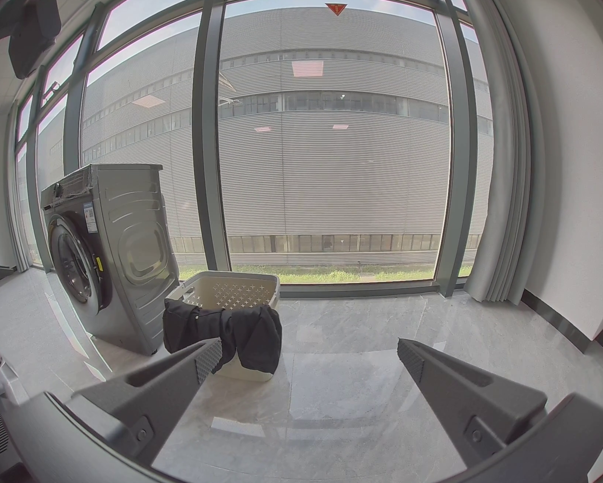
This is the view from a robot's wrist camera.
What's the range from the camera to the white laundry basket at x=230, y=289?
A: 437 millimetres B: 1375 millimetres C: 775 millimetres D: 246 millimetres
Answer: C
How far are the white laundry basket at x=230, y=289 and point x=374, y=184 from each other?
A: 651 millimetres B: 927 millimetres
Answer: B
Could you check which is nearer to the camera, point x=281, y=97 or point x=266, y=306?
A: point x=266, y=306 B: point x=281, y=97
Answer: A
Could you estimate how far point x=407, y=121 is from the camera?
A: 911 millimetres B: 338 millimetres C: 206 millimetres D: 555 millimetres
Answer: A
